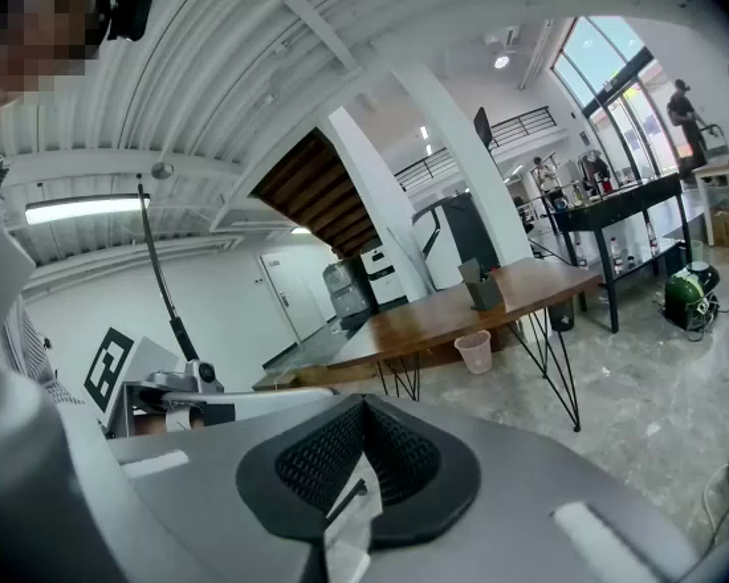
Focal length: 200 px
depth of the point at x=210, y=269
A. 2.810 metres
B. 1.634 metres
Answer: A. 2.810 metres
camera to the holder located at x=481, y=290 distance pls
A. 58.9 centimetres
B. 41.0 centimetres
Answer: A. 58.9 centimetres
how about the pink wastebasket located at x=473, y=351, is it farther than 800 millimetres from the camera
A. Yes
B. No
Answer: A. Yes
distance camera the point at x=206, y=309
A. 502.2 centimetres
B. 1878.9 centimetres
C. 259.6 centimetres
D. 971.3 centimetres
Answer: C. 259.6 centimetres
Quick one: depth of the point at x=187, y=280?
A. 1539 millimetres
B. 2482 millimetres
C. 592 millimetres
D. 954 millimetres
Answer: B. 2482 millimetres
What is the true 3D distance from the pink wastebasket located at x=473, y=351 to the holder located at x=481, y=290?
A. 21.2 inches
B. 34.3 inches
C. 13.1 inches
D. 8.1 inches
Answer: B. 34.3 inches
